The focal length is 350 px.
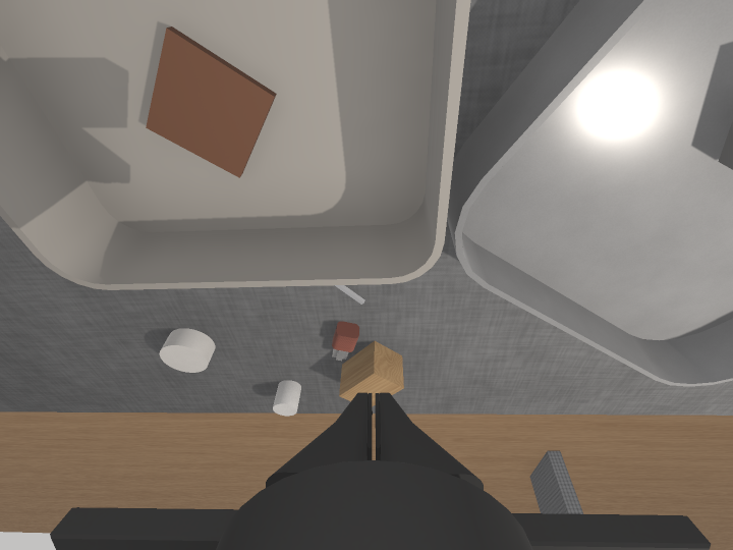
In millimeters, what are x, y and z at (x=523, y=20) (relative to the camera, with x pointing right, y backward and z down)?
(64, -142, -104)

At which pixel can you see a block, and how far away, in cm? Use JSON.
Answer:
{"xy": [372, 373], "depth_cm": 26.1}

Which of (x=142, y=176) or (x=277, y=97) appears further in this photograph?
(x=142, y=176)

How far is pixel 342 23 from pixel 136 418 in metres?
2.431

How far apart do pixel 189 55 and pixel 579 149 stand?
7.26 inches

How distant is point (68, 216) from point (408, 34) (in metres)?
0.189

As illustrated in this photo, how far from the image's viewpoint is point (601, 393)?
323mm

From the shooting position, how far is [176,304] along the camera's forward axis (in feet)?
0.854

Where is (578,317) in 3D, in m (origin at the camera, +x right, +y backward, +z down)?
(0.138, -0.226, 0.027)

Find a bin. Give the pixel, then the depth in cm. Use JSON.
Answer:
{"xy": [306, 170], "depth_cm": 18.4}

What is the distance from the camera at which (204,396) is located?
0.349 meters

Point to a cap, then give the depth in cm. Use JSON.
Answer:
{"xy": [187, 350], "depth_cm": 27.0}

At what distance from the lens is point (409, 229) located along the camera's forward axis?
193mm

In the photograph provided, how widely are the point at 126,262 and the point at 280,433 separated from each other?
211.9 cm

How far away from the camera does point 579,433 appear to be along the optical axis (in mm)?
1935

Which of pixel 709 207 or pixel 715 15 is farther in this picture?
pixel 709 207

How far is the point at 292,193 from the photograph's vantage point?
0.634ft

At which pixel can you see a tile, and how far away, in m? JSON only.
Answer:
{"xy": [207, 104], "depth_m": 0.159}

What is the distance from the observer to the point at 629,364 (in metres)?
0.225

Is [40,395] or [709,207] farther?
[40,395]

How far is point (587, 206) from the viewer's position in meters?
0.193

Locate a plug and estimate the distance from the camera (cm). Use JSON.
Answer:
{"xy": [344, 339], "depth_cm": 25.9}
